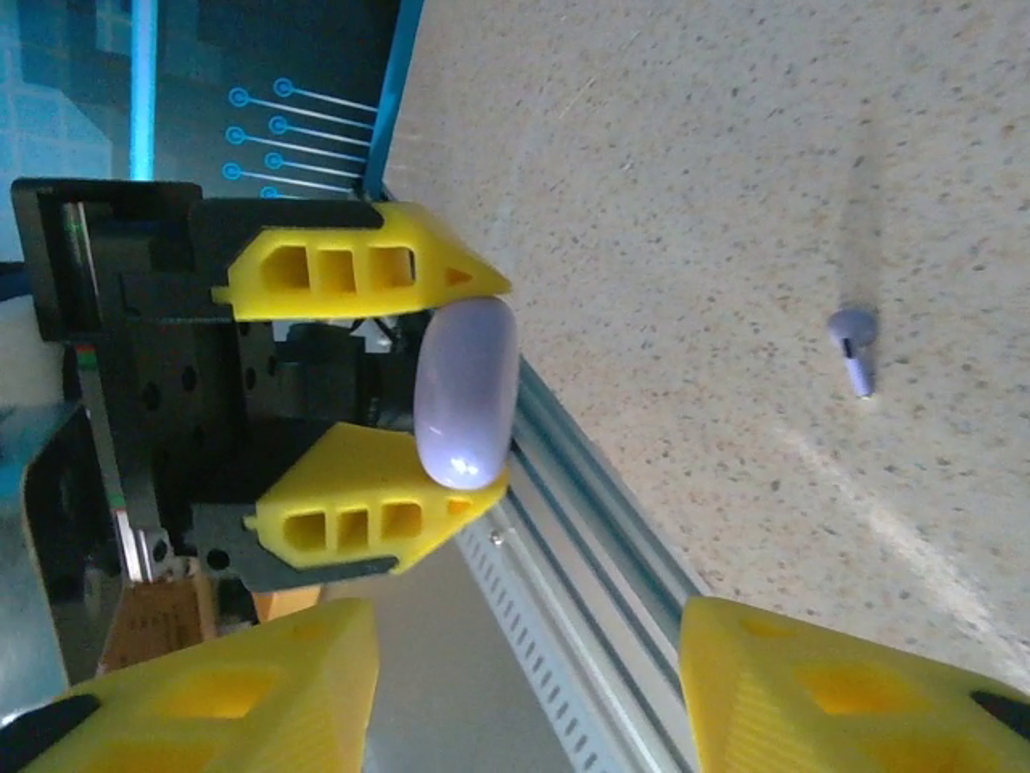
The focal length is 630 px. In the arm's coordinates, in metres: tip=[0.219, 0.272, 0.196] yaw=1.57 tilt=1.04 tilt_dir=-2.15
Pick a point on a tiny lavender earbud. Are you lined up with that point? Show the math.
Tiny lavender earbud: at (853, 326)
Where the gripper would land if it went straight down: (1010, 508)
Offset right in the image ≈ -0.042 m
Offset up in the image ≈ 0.063 m
Image right, in the arm's axes = (cos(yaw), sin(yaw)) = (cos(1.57), sin(1.57)) = (0.001, 1.000)
Image up, in the arm's axes = (-sin(yaw), cos(yaw)) = (-1.000, 0.001)
Move = offset right * image right + offset up * image up = -0.042 * (0.001, 1.000) + 0.063 * (-1.000, 0.001) = (-0.063, -0.042) m
New position = tip + move = (0.219, 0.272) + (-0.063, -0.042) = (0.156, 0.230) m
Distance to move = sqrt((-0.063)^2 + (-0.042)^2) = 0.076 m
Lined up (within 0.02 m)? 0.076 >= 0.02, so no
